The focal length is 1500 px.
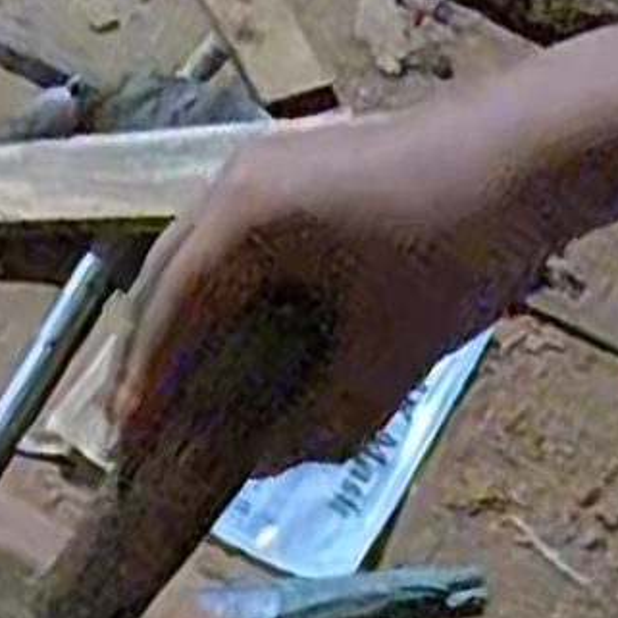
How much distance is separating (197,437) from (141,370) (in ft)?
0.076

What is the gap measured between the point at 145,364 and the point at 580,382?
0.423 metres

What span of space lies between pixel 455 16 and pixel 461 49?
2.2 centimetres

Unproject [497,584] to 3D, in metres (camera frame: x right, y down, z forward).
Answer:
(0.086, 0.126, 0.685)

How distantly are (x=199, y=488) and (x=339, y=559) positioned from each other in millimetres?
318

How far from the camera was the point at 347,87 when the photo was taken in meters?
0.857

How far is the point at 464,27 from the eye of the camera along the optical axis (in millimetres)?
880

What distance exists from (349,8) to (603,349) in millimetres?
264

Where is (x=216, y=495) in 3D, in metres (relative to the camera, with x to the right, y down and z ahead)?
(-0.024, 0.048, 0.383)

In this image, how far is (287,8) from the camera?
86.8 centimetres

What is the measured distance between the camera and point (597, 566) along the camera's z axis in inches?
27.43

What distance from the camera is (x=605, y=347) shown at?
759 millimetres

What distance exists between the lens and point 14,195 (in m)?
0.760

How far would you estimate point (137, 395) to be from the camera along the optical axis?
36.7cm

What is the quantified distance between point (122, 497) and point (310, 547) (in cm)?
32.2

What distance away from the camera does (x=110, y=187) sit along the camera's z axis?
2.473 ft

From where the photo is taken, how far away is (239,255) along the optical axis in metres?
0.349

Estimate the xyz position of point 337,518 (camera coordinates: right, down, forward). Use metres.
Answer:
(0.013, 0.098, 0.695)
